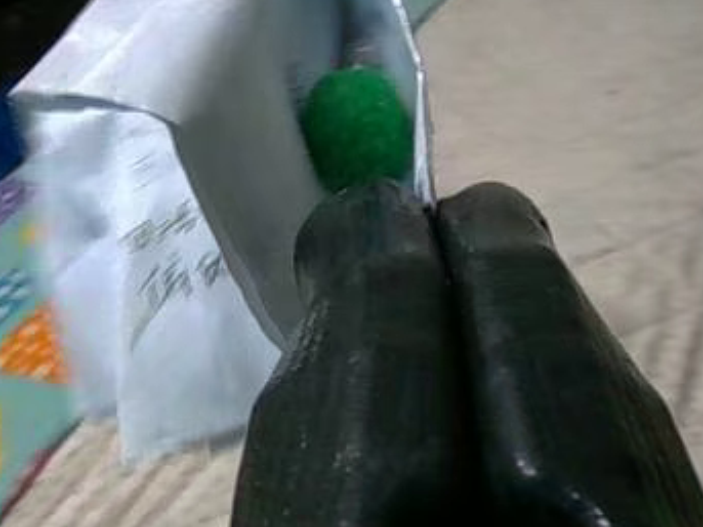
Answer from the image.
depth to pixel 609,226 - 741 mm
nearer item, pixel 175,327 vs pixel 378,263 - pixel 378,263
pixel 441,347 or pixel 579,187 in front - pixel 441,347
